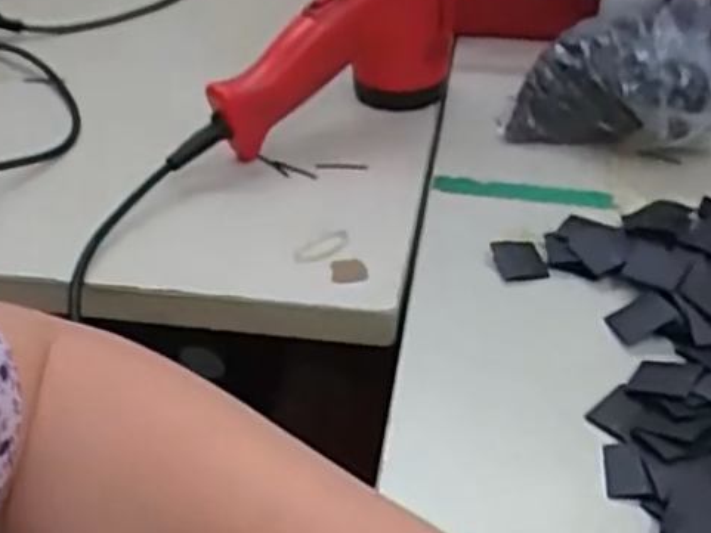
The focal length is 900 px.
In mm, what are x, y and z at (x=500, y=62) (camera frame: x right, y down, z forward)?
(116, -163, 726)

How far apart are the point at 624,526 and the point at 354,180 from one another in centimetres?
28.8

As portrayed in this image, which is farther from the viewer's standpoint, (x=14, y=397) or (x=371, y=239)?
(x=371, y=239)

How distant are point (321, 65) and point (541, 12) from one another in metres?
0.224

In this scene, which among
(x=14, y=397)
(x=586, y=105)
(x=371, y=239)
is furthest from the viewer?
(x=586, y=105)

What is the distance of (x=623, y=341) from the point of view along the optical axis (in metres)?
0.470

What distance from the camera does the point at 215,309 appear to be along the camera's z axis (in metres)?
0.505

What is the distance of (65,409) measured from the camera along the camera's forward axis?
32.2 centimetres

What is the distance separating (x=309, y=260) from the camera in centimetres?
52.2

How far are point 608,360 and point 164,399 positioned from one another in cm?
27.1

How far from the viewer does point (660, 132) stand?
58.3 centimetres

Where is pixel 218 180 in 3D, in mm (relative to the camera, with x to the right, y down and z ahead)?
(-90, -56, 594)

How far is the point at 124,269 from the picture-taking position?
0.510 metres

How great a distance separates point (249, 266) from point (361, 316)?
75 mm

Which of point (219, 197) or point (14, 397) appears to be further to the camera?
point (219, 197)

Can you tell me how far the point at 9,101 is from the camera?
27.82 inches

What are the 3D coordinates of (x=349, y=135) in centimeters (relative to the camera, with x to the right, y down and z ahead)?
(-0.4, -9.1, 63.3)

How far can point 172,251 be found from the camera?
52.0 centimetres

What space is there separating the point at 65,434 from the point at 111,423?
1.8 cm

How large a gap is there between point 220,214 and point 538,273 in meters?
0.195

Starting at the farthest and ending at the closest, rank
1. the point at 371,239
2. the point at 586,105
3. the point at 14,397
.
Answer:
the point at 586,105, the point at 371,239, the point at 14,397

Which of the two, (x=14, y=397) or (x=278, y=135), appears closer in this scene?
(x=14, y=397)

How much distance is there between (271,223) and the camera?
54.9 centimetres
